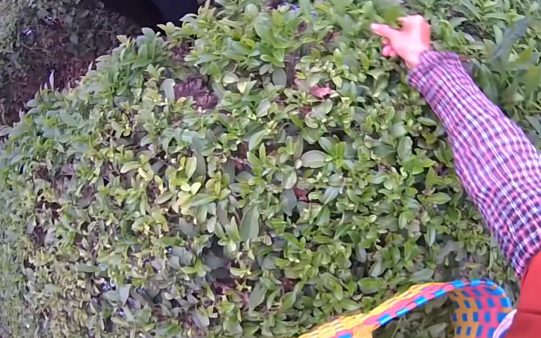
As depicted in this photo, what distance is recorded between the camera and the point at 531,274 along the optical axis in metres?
0.143

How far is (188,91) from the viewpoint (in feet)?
4.657

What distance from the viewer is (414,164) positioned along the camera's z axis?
0.360m

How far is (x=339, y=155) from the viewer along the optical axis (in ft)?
1.258
